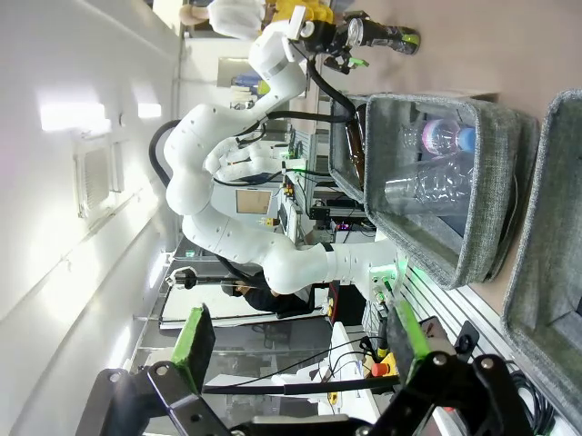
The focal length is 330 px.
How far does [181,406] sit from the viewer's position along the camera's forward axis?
8.0 centimetres

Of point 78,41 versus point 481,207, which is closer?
point 481,207

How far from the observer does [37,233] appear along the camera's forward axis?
1847mm

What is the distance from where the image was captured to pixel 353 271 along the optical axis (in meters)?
0.918

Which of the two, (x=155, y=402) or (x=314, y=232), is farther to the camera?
(x=314, y=232)

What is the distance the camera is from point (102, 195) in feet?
9.488

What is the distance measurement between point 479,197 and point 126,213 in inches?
153.41

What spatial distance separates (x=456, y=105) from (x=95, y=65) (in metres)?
3.250

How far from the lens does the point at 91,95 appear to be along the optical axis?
247.4 cm

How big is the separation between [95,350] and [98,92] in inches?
98.66

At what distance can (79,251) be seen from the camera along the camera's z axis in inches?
97.44

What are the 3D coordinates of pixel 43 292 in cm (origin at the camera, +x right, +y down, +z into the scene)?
(-181.7, 50.0, 188.6)

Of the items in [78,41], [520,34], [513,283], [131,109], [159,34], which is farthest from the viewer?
[159,34]

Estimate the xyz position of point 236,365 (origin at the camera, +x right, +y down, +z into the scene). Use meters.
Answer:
(-0.721, 1.897, 4.077)

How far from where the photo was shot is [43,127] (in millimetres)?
1814

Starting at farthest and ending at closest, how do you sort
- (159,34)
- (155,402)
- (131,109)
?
1. (159,34)
2. (131,109)
3. (155,402)

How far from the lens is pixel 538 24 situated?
0.246 metres

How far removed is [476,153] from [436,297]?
1.707 feet

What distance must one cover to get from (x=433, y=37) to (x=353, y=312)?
6.952 ft

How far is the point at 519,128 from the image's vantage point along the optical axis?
0.278 m

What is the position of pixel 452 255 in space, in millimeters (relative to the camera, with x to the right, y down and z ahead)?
(227, 45, 422)

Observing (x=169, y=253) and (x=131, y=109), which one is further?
(x=169, y=253)

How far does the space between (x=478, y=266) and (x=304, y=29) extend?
589mm
